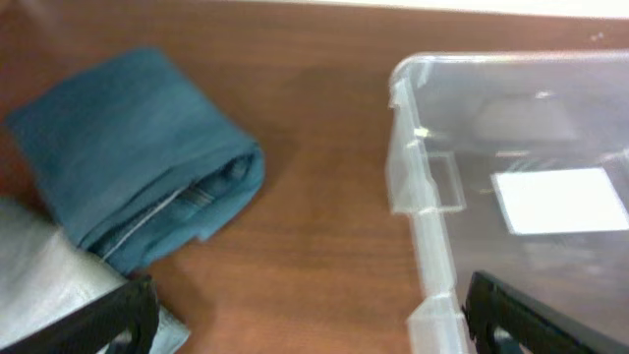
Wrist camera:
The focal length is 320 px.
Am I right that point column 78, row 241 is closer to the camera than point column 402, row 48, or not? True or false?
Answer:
True
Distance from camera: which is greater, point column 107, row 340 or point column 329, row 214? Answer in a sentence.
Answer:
I'd go with point column 329, row 214.
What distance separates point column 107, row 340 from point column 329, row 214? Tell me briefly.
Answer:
approx 27.8 centimeters
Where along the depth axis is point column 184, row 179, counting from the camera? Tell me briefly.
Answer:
Roughly 30.0 centimeters from the viewpoint.
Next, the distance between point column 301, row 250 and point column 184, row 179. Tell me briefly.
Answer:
Around 13.3 centimeters.
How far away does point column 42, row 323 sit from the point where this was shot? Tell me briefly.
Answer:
About 25.7 centimeters.
